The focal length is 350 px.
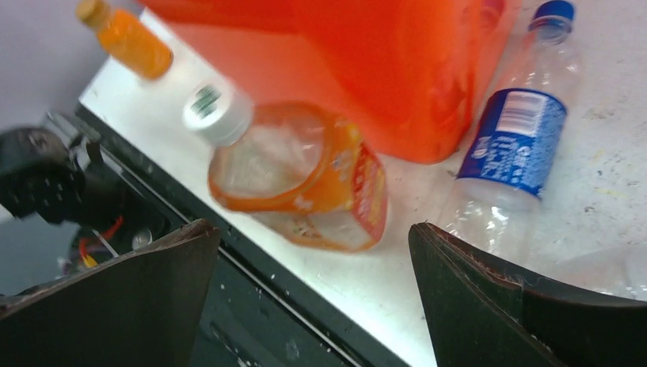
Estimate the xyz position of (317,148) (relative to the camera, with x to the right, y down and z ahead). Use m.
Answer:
(-0.003, -0.018, 0.182)

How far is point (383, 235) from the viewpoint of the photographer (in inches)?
12.25

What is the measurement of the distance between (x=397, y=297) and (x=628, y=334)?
25.3 centimetres

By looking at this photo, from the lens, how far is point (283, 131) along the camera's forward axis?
0.177 m

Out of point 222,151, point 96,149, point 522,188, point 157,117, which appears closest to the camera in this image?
point 222,151

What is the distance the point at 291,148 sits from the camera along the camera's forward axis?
17.8 centimetres

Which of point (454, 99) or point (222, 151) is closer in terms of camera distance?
point (222, 151)

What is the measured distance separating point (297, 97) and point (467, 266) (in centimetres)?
22.9

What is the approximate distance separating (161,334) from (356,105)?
0.658 ft

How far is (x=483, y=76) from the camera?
0.279m

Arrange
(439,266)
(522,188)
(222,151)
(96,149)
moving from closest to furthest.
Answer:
(439,266) → (222,151) → (522,188) → (96,149)

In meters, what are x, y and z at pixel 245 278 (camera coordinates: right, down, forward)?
(-0.078, 0.096, 0.345)

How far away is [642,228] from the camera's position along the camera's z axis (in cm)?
24.6

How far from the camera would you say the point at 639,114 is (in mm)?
272

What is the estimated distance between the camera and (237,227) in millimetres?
369

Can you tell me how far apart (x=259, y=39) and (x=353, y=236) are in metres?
0.149

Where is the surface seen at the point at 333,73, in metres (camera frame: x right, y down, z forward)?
(0.007, -0.070, 0.221)

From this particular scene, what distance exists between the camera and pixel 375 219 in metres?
0.255

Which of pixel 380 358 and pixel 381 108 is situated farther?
pixel 380 358

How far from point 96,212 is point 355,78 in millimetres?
353

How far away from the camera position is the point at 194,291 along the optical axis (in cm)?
12.2

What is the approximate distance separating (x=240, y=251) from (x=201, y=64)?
0.933ft

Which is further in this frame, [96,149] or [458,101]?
[96,149]
